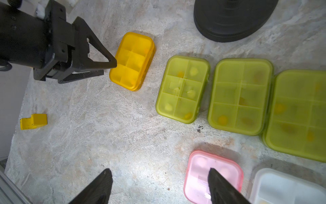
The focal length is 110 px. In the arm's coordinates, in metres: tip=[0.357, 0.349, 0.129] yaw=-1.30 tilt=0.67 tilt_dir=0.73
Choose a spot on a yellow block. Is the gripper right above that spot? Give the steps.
Yellow block: pixel (33, 121)
Going straight down, the gripper lands at: (179, 148)
Offset right in the image ≈ -0.368 m
Offset up in the image ≈ 0.042 m
Image right, in the arm's axes = (cos(yaw), sin(yaw)) = (cos(-1.30), sin(-1.30)) = (0.267, -0.964)
Image up, in the arm's axes = (-sin(yaw), cos(yaw)) = (0.964, 0.267)
Move = offset right × image right + offset up × image up = -0.368 × (0.267, -0.964) + 0.042 × (0.964, 0.267) = (-0.058, 0.366) m
Goal = tip + move = (0.357, 0.349) + (-0.058, 0.366) = (0.299, 0.715) m
Distance to move = √((-0.058)² + 0.366²) = 0.371 m
Lined up (within 0.02 m)? 0.371 ≥ 0.02, so no
